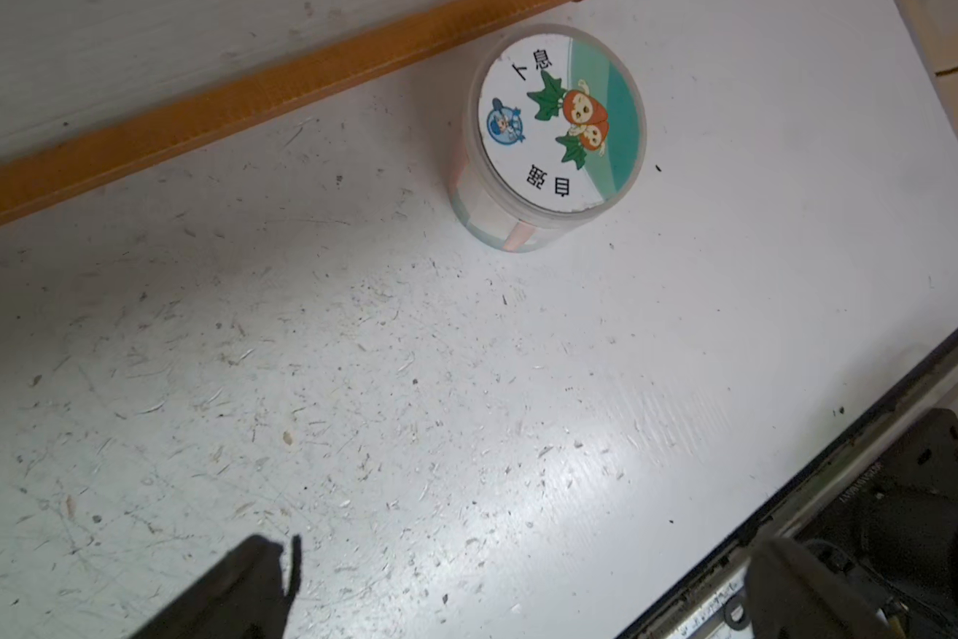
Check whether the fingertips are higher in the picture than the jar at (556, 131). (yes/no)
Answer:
no
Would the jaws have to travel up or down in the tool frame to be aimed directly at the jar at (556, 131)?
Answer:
up
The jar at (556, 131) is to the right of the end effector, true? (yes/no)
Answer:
yes
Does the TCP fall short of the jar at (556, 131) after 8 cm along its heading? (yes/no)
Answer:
yes
